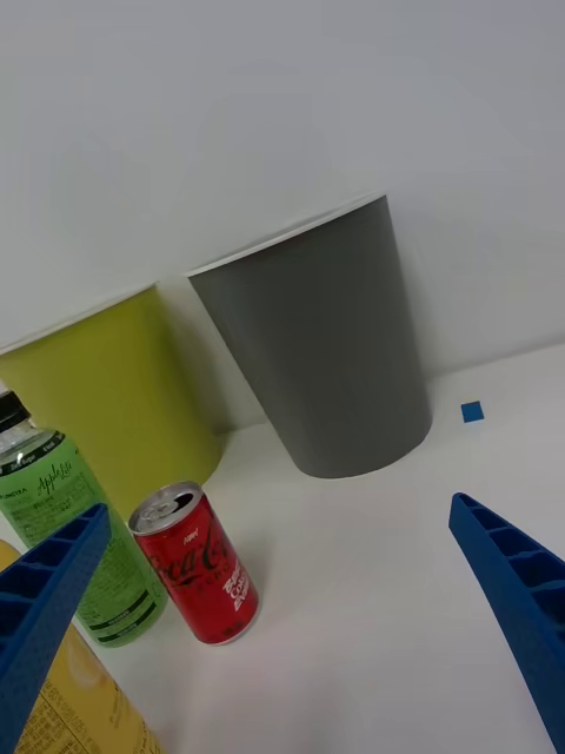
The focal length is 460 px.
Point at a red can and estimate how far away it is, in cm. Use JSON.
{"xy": [181, 535], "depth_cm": 27.7}
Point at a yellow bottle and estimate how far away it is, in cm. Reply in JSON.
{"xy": [77, 702], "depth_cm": 20.8}
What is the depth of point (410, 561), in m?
0.320
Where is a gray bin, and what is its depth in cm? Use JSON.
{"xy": [326, 336], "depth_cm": 38.5}
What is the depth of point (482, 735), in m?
0.211
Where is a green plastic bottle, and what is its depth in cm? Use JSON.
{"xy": [40, 483], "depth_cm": 31.0}
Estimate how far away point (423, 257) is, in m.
0.522
